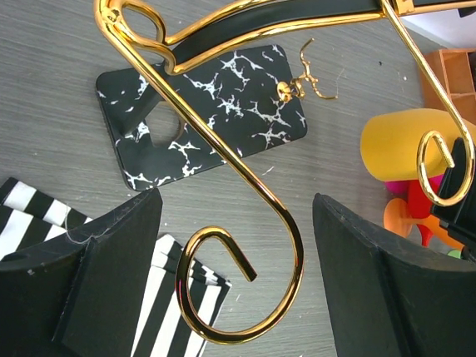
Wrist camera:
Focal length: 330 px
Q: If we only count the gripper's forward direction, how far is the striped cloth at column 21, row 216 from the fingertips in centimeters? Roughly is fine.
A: 8
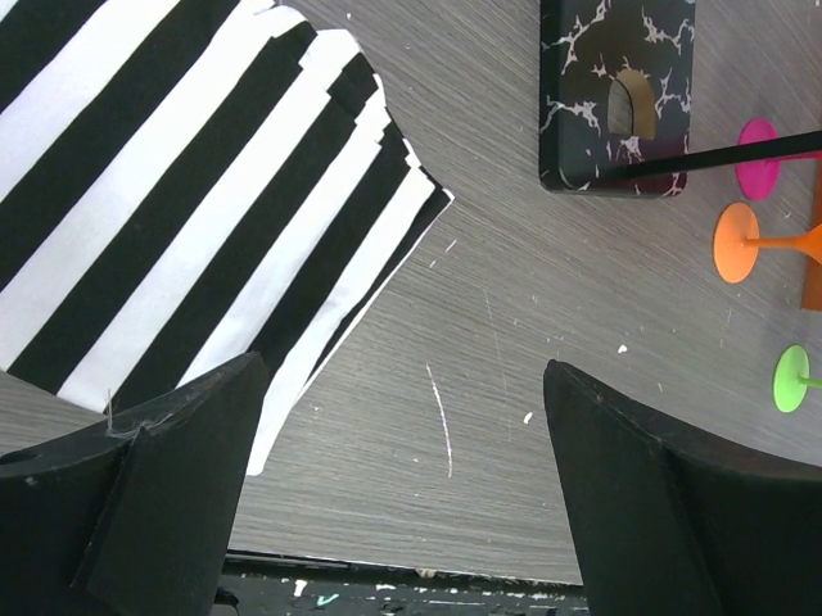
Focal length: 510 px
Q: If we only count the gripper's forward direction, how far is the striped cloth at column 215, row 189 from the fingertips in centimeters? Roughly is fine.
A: 11
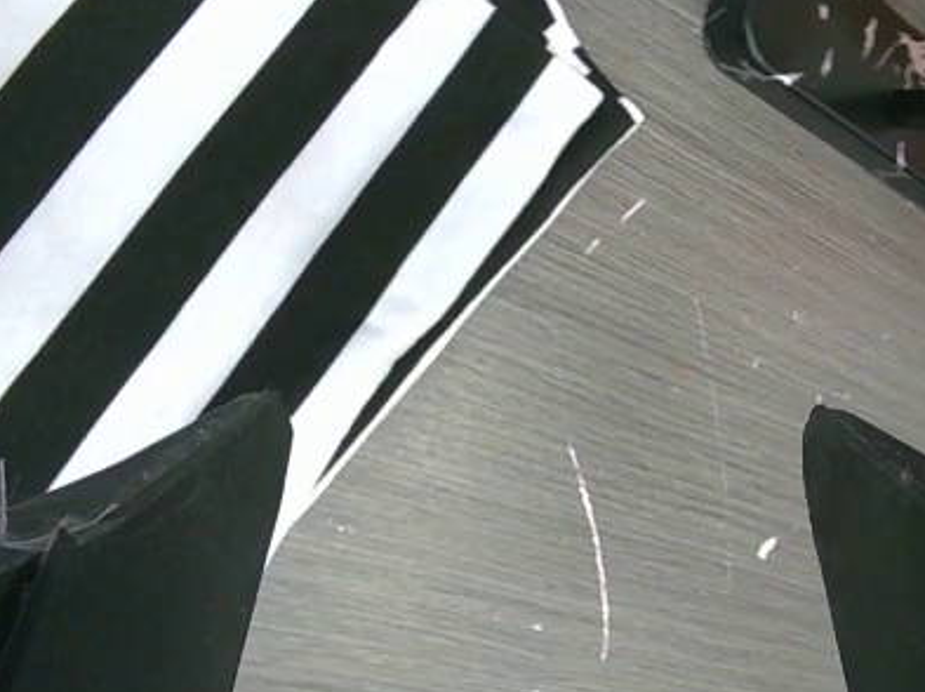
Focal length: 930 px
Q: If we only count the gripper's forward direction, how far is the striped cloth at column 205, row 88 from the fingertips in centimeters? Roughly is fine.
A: 9
